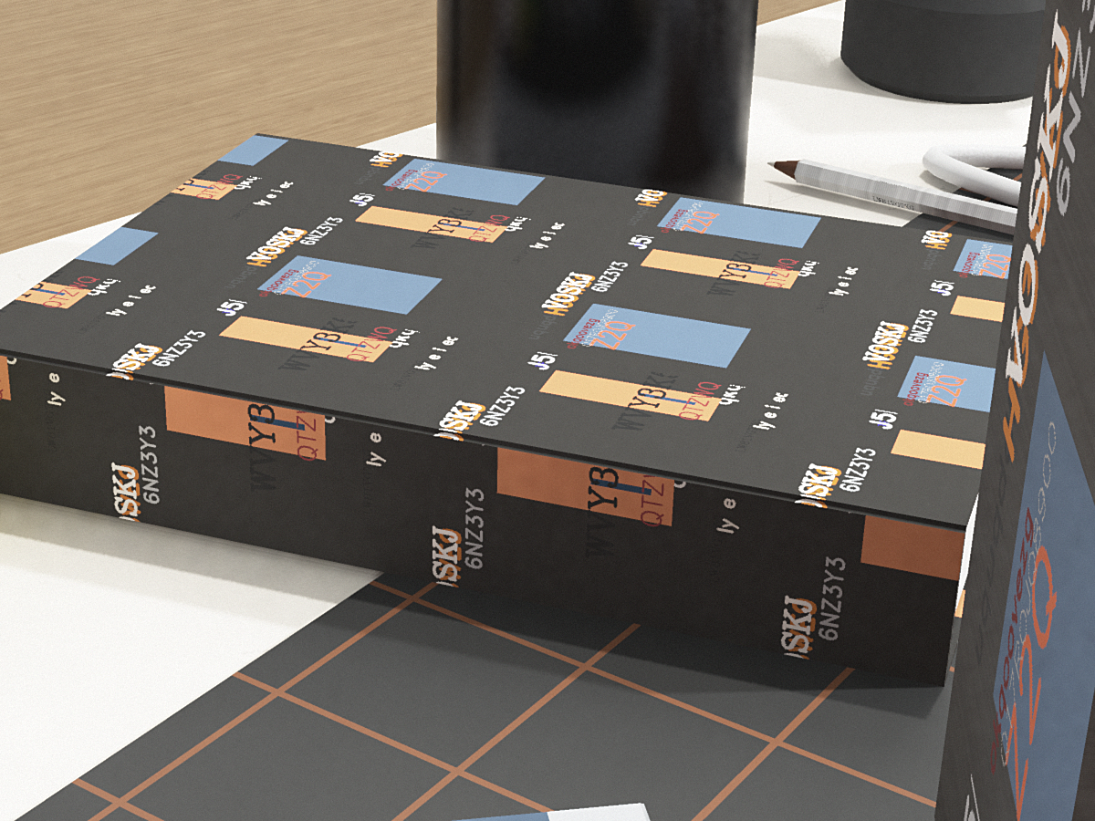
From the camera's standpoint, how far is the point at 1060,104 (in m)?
0.266

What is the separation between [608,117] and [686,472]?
0.593 feet

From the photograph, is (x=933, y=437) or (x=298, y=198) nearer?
(x=933, y=437)

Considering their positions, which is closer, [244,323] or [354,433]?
[354,433]

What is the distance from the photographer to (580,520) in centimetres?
38.8

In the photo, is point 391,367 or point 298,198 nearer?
point 391,367

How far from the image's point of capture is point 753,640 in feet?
1.267

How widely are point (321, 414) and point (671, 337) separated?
0.253 feet

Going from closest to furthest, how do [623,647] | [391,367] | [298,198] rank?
[623,647] → [391,367] → [298,198]

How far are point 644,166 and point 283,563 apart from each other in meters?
0.179

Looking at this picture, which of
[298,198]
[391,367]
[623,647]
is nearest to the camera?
[623,647]

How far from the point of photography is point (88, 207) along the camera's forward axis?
2988 millimetres

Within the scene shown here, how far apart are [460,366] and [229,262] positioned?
0.237 feet

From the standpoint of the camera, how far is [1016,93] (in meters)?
0.682

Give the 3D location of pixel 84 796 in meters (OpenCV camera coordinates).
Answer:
(-0.075, 0.063, 0.342)

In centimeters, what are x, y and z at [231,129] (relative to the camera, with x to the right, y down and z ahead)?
(-49.6, -44.2, 330.7)

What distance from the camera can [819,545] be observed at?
1.225ft

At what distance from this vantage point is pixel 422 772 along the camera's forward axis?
0.350 m

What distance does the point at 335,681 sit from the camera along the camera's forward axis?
1.224 ft

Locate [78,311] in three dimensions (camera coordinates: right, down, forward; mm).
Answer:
(-96, -20, 433)

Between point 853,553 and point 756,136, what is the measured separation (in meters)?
0.298

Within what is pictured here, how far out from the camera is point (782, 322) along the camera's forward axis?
1.439 feet
